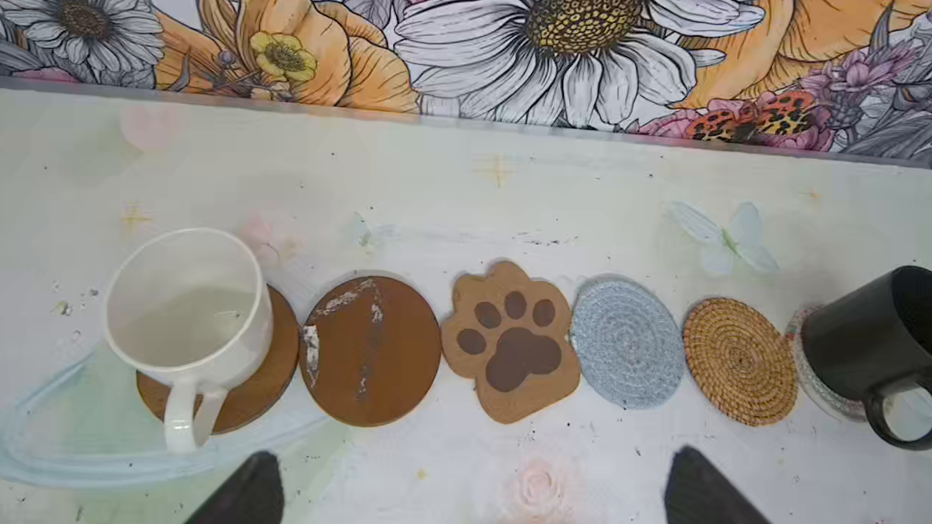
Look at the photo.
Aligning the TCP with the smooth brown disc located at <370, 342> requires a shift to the left.
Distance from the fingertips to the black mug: 17 in.
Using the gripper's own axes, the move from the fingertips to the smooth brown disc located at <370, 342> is 3 in to the left, 7 in down and 9 in forward.
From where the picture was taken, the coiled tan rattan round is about 18 in away.
